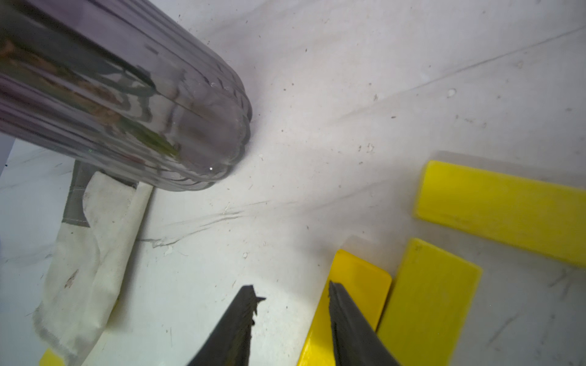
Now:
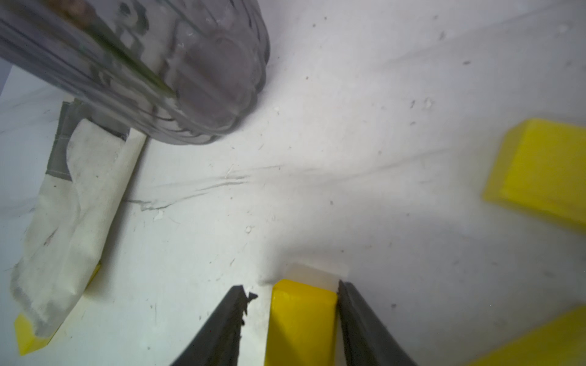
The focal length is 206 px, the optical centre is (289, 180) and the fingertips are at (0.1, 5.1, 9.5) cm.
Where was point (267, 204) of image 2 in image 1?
[259, 233]
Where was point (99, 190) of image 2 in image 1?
[117, 234]
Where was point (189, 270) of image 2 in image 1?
[198, 294]
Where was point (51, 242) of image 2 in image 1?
[72, 284]
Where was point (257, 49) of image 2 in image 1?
[240, 113]
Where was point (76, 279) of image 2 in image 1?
[100, 314]
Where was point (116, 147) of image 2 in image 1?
[129, 195]
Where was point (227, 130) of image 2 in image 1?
[222, 177]
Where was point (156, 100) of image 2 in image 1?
[158, 158]
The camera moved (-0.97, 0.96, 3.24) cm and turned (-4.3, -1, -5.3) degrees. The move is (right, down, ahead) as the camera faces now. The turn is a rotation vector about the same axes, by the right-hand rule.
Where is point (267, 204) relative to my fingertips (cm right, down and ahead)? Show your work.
In image 1: (259, 233)
Lens distortion: small, but non-square pixels can throw off triangulation
Depth by eye ≈ 12.1 cm
Right of the camera = (x - centre x) · depth / focal length = (267 - 289) · 12.1 / 206 = -1.3 cm
Down from the camera = (y - centre y) · depth / focal length = (204 - 180) · 12.1 / 206 = 1.4 cm
From the fingertips = (right, down, depth) - fingertips = (-1.3, 1.4, 12.1) - (0.1, 5.1, 9.5) = (-1.4, -3.7, 2.6) cm
Between the fingers? no
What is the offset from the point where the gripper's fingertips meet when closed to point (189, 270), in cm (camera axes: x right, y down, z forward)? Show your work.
In image 1: (198, 294)
Lens distortion: small
Corrected for the turn = (198, 294) rotated by (4.3, 1, 5.3) degrees = (196, 266)
Disparity in x = 196 - 189 = 7 px, too small to triangulate
Depth by eye ≈ 13.4 cm
Right of the camera ≈ -6.5 cm
Down from the camera ≈ 5.5 cm
From the fingertips = (right, down, depth) - fingertips = (-6.5, 5.5, 13.4) - (0.1, 5.1, 9.5) = (-6.6, 0.4, 3.9) cm
Between the fingers? no
